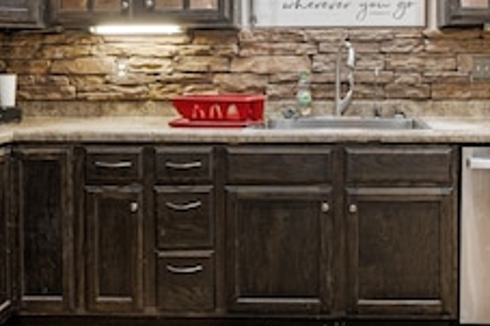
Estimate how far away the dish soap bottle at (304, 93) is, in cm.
369.7
